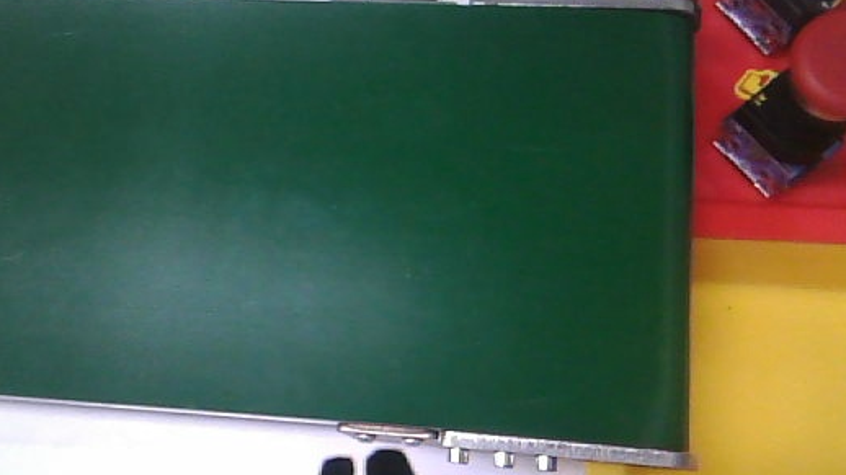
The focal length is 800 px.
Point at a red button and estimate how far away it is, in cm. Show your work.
Pixel: (840, 49)
Edge pixels: (837, 8), (837, 119)
Apparent size = 119 − 8 = 111 px
Real size ≈ 3.7 cm
Distance from the camera = focal length × real size / apparent size = 800 × 3.7 / 111 = 26.7 cm
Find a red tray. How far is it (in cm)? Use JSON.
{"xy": [837, 204], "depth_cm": 32.6}
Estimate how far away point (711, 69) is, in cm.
34.4
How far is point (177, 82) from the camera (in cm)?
28.8
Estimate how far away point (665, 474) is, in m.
0.314
